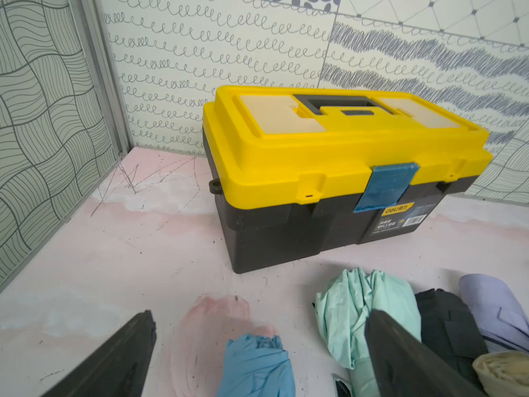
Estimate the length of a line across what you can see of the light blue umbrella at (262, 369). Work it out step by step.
Physical span ≈ 5.8 cm
Opposite edges: (223, 369), (292, 369)
Span in the image = 292 - 223 = 69 px
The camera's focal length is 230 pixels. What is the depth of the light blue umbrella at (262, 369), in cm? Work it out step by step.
Distance = focal length * physical span / span in the image = 230 * 5.8 / 69 = 19.3 cm
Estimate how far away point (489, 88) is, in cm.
41.1
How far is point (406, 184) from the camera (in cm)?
26.0
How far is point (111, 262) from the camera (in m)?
0.292
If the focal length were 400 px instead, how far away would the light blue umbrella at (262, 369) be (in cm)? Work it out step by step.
Distance = focal length * physical span / span in the image = 400 * 5.8 / 69 = 33.6 cm
